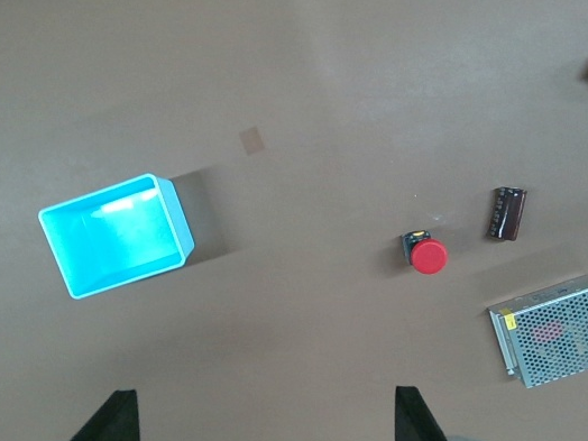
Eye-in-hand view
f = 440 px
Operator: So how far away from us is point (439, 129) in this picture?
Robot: 52.5cm.
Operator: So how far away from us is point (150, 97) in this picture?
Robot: 53.7cm.
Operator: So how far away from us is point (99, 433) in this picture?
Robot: 11.9cm.
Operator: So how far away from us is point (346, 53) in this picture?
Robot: 51.9cm.
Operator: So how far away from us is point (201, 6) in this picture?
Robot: 52.1cm.
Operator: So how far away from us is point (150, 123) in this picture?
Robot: 54.1cm.
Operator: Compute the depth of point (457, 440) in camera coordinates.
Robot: 56.7cm.
